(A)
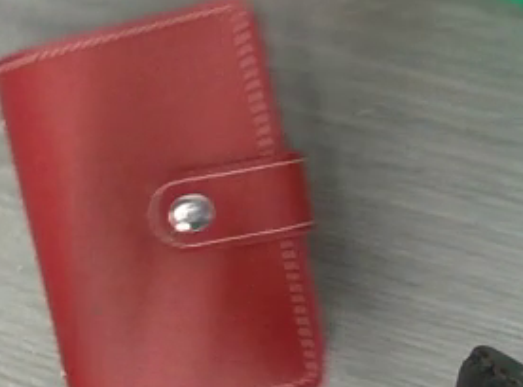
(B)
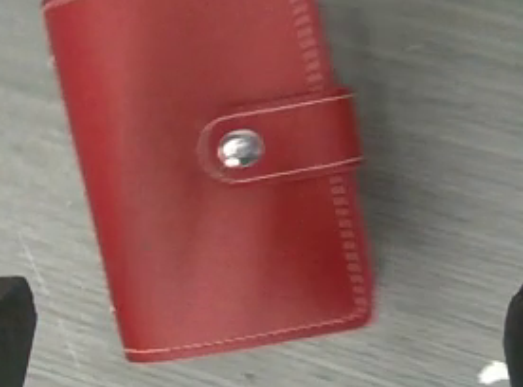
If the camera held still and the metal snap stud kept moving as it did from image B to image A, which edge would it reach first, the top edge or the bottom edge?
The bottom edge.

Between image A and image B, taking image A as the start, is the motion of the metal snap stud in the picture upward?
Yes.

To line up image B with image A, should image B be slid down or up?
Down.

